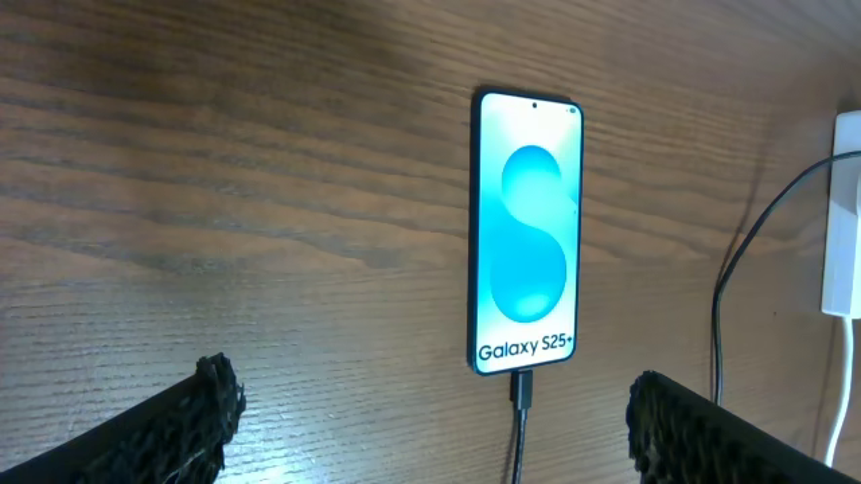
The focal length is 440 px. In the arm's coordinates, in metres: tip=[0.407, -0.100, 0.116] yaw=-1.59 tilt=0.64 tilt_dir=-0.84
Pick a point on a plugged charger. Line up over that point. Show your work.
Plugged charger: at (523, 394)
Where the gripper would land: (302, 304)
Gap right in the image: about 0.128 m
Gap up in the image: about -0.063 m
Image right, in the arm's axes = (cos(yaw), sin(yaw)) = (cos(-1.59), sin(-1.59)) = (-0.019, -1.000)
Image up, in the arm's axes = (-sin(yaw), cos(yaw)) = (1.000, -0.019)
Move = gap right * image right + gap up * image up = 0.128 * (-0.019, -1.000) + (-0.063) * (1.000, -0.019) = (-0.065, -0.127) m
Goal = tip + move = (0.407, -0.100) + (-0.065, -0.127) = (0.342, -0.227) m
Distance to move = sqrt((-0.065)^2 + (-0.127)^2) = 0.143 m
Lined up to begin with (within 0.02 m)? 0.143 >= 0.02, so no
